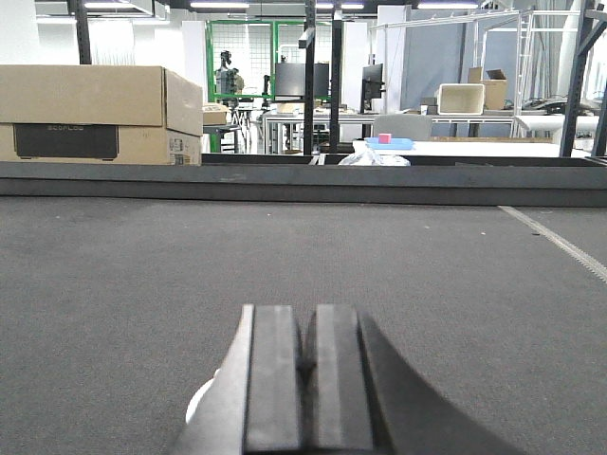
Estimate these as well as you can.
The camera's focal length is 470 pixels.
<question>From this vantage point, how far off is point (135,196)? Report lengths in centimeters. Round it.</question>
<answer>Approximately 106 cm.</answer>
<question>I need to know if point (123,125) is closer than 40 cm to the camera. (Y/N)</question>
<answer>N</answer>
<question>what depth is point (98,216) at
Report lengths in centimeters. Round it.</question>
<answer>Its depth is about 91 cm.</answer>
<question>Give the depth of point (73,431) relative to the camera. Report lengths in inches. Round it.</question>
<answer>The depth is 13 in.</answer>
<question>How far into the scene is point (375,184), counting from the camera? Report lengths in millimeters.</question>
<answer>The depth is 993 mm.</answer>
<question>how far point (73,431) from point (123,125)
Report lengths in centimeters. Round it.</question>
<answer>About 83 cm.</answer>
